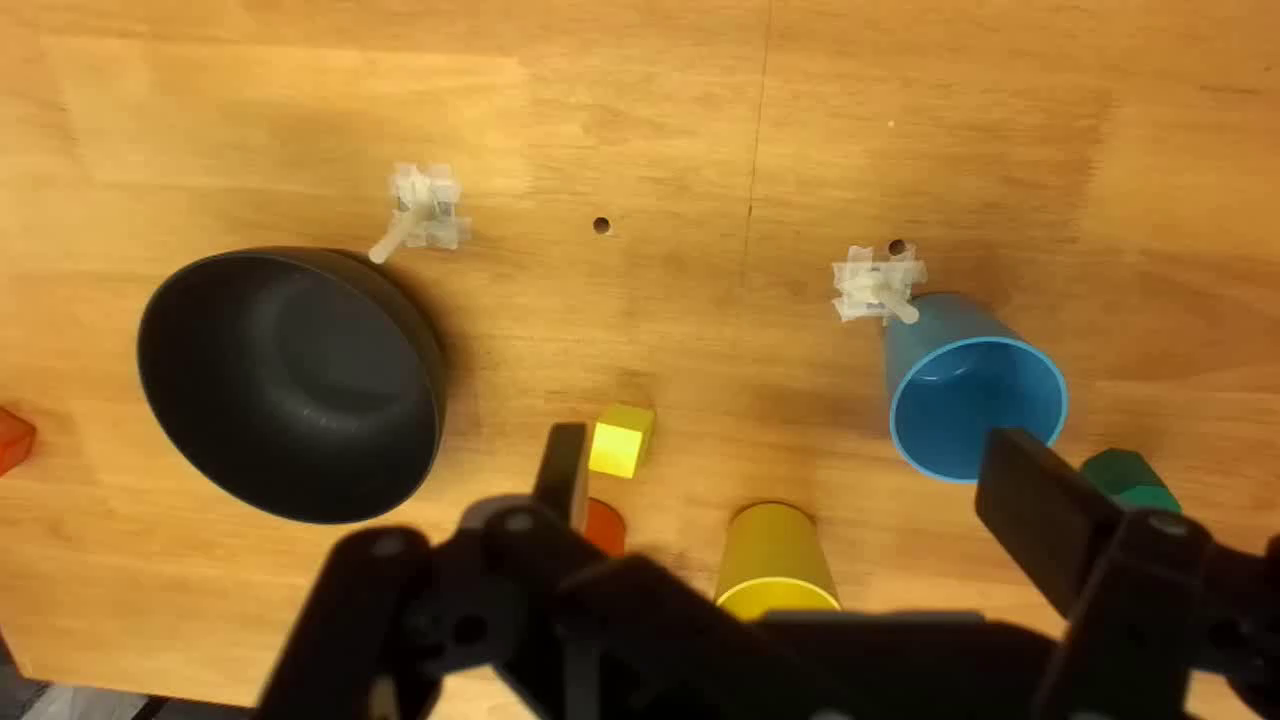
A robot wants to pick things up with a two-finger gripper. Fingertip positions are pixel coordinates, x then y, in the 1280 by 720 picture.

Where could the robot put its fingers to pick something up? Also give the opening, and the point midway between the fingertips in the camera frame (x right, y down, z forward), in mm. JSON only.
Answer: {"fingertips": [[372, 209], [400, 267]], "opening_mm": 30, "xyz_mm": [-123, -60, 352]}

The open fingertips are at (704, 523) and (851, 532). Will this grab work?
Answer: No

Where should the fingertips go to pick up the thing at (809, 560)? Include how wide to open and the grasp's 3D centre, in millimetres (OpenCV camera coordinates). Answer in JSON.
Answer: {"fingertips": [[704, 554], [848, 561]], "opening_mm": 81, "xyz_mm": [76, 112, 422]}

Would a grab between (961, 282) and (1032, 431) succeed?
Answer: Yes

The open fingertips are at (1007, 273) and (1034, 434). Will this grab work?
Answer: Yes

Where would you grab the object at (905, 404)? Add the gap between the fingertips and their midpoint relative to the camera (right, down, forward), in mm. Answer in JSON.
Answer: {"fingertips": [[872, 422], [1051, 339]], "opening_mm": 90, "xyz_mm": [153, 9, 357]}

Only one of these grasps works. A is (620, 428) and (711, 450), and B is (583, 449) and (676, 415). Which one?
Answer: B

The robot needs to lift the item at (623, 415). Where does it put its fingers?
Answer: [[586, 421], [661, 442]]

